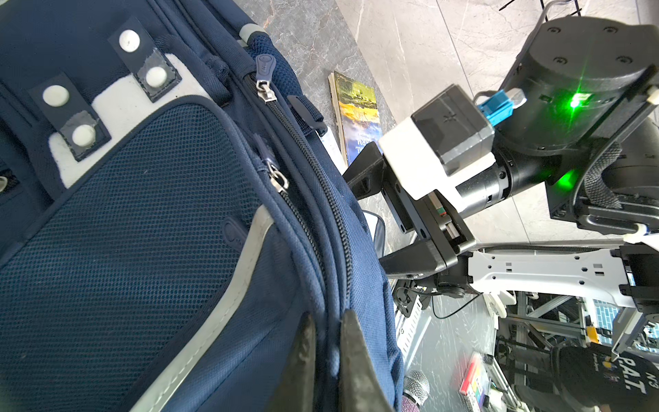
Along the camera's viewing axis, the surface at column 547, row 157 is 17 centimeters out.
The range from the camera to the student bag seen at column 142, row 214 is 12 centimeters.
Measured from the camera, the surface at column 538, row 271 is 35 centimeters away.
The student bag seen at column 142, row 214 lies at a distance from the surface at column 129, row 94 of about 7 centimeters.
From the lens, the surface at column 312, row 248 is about 9 centimeters away.
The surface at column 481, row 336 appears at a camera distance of 77 centimeters.
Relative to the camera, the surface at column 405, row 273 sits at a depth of 16 centimeters.
